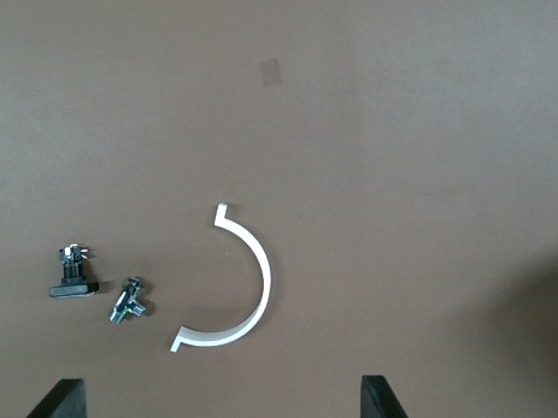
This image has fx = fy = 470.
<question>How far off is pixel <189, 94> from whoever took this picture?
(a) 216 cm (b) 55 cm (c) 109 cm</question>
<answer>(b)</answer>
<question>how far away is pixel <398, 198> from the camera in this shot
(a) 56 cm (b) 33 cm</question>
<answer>(a)</answer>
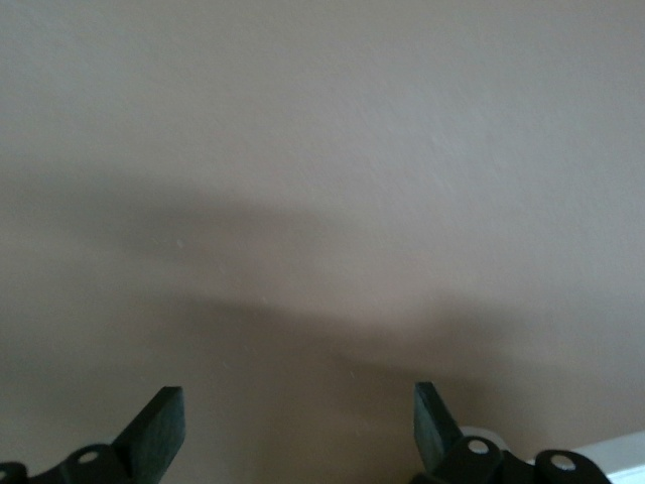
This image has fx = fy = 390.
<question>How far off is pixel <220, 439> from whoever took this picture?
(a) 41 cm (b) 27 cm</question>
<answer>(b)</answer>
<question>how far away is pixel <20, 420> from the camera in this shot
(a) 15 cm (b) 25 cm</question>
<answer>(b)</answer>
